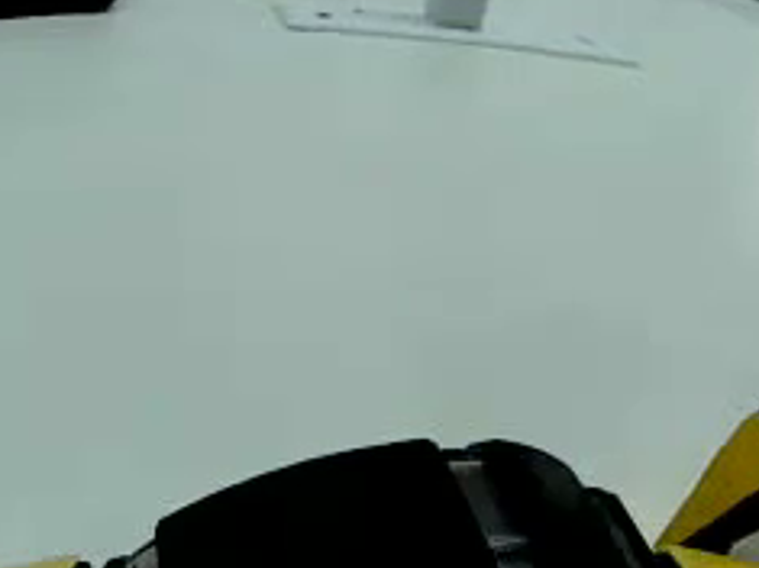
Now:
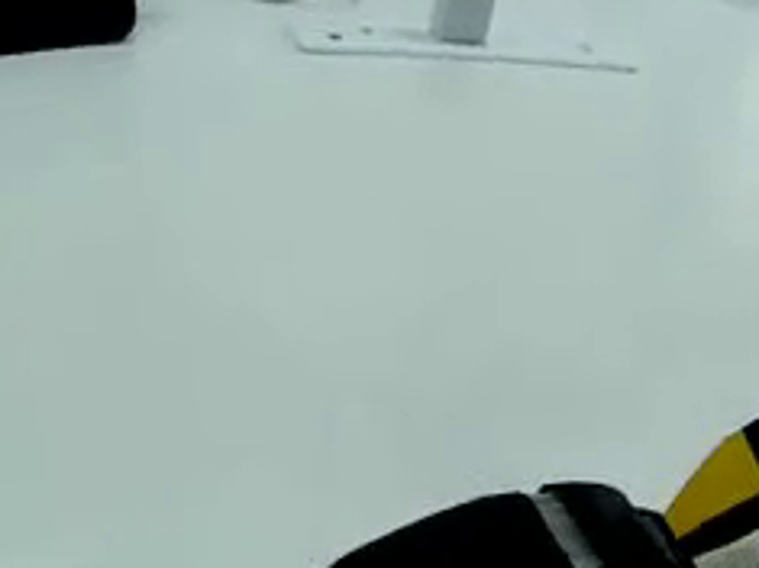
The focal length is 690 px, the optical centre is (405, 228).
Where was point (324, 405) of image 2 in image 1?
[263, 376]
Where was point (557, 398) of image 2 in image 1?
[528, 385]
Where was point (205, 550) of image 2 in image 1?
[109, 523]
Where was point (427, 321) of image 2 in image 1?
[390, 295]
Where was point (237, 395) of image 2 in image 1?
[168, 359]
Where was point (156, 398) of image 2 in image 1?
[81, 357]
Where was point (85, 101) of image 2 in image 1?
[58, 65]
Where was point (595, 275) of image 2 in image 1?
[581, 260]
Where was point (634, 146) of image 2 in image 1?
[633, 137]
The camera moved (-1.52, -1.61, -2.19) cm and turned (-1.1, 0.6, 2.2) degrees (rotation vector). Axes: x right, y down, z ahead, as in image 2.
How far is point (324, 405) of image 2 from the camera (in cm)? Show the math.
In image 1: (263, 376)
Lens distortion: small
Without the rotation = (263, 376) rotated by (1.1, -0.6, -2.2) degrees = (262, 368)
Shift in x = 262 - 324 = -62 px
Pixels from centre = 262 - 405 = -143 px
Depth = (focal length * move right - pixels from centre * move ahead) / shift = (690 * (-1.52) - (-143) * (-2.19)) / (-62) = (-1048.8 - 313.17) / (-62) = -1361.97 / (-62) = 22.0 cm
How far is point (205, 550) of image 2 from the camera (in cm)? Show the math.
In image 1: (109, 523)
Lens distortion: too large to triangulate
Depth by eye ~ 16.3 cm
